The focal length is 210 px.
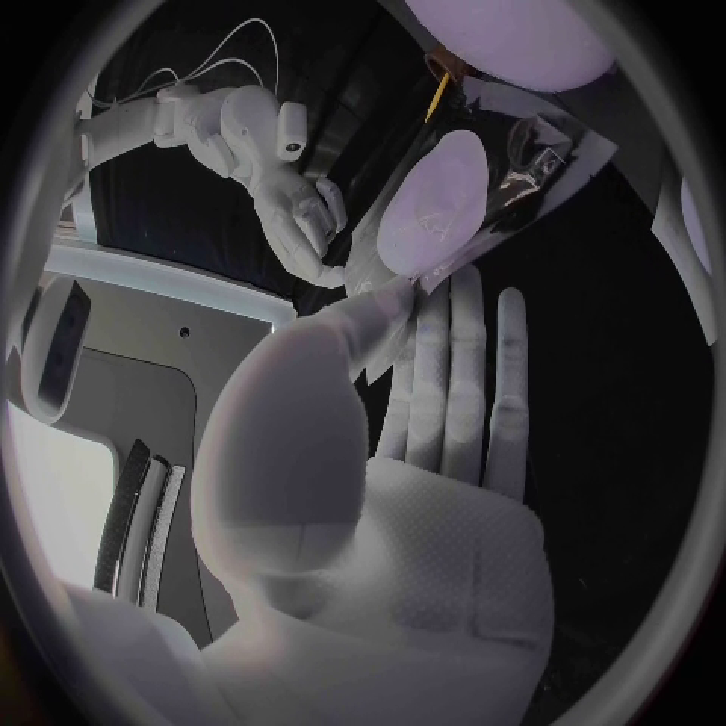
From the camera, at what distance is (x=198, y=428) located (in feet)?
3.23

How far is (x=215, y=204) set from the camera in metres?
0.83

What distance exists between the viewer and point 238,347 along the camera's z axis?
1283 millimetres

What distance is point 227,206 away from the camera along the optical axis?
34.16 inches

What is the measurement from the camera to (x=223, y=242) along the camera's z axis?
41.10 inches

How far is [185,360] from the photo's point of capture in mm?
1011

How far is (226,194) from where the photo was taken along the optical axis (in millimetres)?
810
